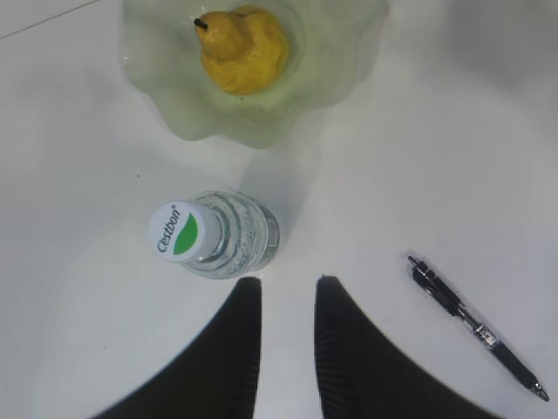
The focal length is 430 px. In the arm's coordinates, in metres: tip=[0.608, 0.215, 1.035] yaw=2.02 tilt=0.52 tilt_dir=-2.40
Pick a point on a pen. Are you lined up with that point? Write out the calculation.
Pen: pixel (425, 277)
Going straight down, the gripper lands at: (330, 269)
Offset right in the image ≈ 0.077 m
Offset up in the image ≈ -0.005 m
Image right, in the arm's axes = (cos(yaw), sin(yaw)) = (cos(2.02), sin(2.02)) = (-0.434, 0.901)
Image up, in the arm's axes = (-sin(yaw), cos(yaw)) = (-0.901, -0.434)
Move = offset right × image right + offset up × image up = 0.077 × (-0.434, 0.901) + (-0.005) × (-0.901, -0.434) = (-0.029, 0.072) m
New position = tip + move = (0.608, 0.215) + (-0.029, 0.072) = (0.579, 0.287) m
Distance to move = √((-0.029)² + 0.072²) = 0.078 m
Lined up (within 0.02 m)? 0.078 ≥ 0.02, so no
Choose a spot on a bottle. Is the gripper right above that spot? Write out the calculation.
Bottle: pixel (221, 235)
Going straight down, the gripper lands at: (330, 269)
Offset right in the image ≈ -0.052 m
Offset up in the image ≈ 0.024 m
Image right, in the arm's axes = (cos(yaw), sin(yaw)) = (cos(2.02), sin(2.02)) = (-0.434, 0.901)
Image up, in the arm's axes = (-sin(yaw), cos(yaw)) = (-0.901, -0.434)
Move = offset right × image right + offset up × image up = -0.052 × (-0.434, 0.901) + 0.024 × (-0.901, -0.434) = (0.001, -0.057) m
New position = tip + move = (0.608, 0.215) + (0.001, -0.057) = (0.609, 0.158) m
Distance to move = √(0.001² + (-0.057)²) = 0.057 m
Lined up (within 0.02 m)? 0.057 ≥ 0.02, so no
